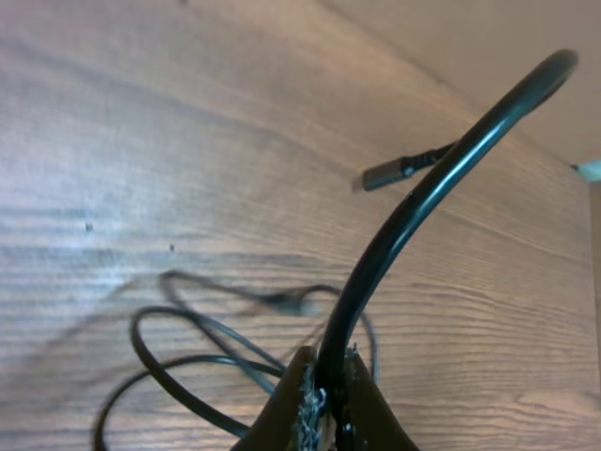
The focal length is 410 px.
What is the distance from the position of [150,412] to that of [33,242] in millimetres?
128

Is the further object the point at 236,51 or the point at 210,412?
the point at 236,51

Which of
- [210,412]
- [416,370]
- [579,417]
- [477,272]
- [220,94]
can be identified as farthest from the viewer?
[579,417]

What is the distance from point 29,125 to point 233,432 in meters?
0.243

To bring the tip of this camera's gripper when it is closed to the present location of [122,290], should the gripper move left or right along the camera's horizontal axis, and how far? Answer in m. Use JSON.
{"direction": "left", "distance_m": 0.122}

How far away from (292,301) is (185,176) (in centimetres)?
13.0

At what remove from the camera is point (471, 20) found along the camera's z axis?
401mm

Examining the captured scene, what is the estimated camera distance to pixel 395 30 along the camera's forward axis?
0.430 meters

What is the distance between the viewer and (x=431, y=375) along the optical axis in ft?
1.369

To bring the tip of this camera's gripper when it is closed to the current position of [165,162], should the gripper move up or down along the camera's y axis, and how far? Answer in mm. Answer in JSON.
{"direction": "up", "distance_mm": 79}

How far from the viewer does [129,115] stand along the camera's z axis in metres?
0.291

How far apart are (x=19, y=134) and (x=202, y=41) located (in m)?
0.147

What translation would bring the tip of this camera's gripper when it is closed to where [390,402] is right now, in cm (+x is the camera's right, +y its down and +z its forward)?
(7.9, 13.5, 28.6)

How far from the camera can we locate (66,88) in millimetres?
273

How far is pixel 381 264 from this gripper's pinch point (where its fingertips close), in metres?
0.030

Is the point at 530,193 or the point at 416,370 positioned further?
the point at 530,193

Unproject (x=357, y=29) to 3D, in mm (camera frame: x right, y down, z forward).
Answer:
(61, -208, 427)

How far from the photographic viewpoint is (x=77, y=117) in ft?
0.898

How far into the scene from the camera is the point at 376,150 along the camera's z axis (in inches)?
16.44

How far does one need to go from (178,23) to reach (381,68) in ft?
0.715

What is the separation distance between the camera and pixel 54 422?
245mm

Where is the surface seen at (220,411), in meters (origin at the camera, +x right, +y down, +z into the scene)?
(-0.056, 0.133, 0.296)

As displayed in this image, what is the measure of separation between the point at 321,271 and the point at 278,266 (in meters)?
0.043

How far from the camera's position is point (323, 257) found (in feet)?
1.190

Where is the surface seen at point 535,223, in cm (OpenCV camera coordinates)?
(35.2, -0.3, 58.0)

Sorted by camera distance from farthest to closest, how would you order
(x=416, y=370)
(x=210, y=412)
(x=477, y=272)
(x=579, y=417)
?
1. (x=579, y=417)
2. (x=477, y=272)
3. (x=416, y=370)
4. (x=210, y=412)

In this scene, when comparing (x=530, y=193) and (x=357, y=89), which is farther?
(x=530, y=193)
